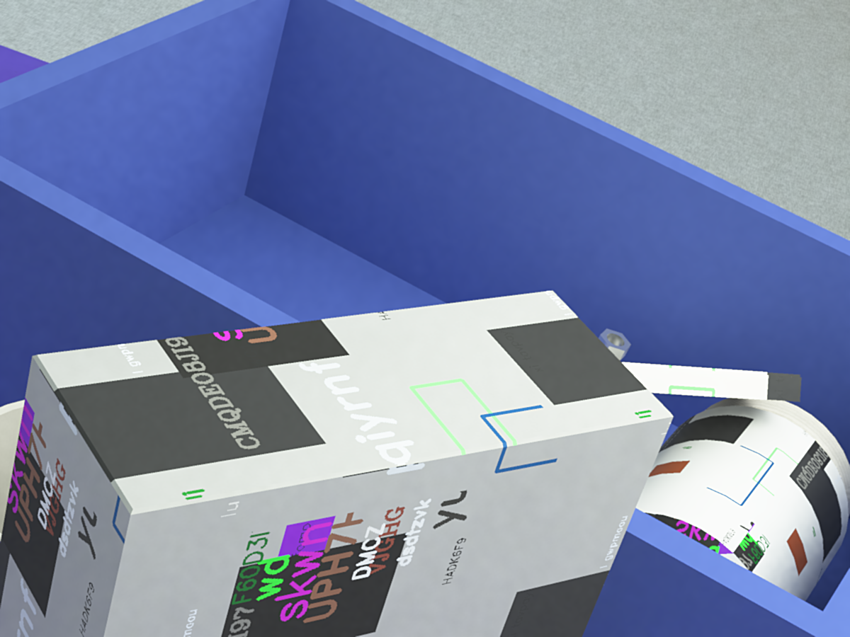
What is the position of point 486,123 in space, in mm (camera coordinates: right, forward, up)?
(28, 835, 89)

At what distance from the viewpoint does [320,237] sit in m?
0.91

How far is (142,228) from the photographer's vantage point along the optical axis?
0.84 m

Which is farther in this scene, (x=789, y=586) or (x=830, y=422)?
(x=830, y=422)

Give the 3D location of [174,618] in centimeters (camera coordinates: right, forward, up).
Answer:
(-5.8, 42.7, -7.0)

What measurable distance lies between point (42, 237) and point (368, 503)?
25.6 centimetres

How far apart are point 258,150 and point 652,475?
0.31 metres

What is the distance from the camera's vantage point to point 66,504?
16.86 inches

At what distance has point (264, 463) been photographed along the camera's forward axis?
424 mm

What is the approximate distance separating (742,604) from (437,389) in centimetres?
15.4

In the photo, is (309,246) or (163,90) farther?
(309,246)

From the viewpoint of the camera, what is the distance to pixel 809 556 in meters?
0.69

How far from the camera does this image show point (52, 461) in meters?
0.43

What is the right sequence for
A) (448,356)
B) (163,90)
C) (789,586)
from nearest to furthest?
(448,356) → (789,586) → (163,90)

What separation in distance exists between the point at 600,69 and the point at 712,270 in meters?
2.79

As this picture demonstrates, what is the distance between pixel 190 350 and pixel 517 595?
11.6 centimetres

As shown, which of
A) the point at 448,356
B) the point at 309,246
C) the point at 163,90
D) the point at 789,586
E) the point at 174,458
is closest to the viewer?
the point at 174,458

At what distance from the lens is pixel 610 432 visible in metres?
0.47

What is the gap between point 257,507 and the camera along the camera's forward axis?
1.375 ft

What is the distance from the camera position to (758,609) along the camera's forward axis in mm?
563

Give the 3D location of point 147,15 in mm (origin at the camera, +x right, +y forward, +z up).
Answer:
(-492, 3243, 538)

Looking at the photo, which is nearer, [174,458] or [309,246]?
[174,458]

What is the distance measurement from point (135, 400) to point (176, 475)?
0.090 ft
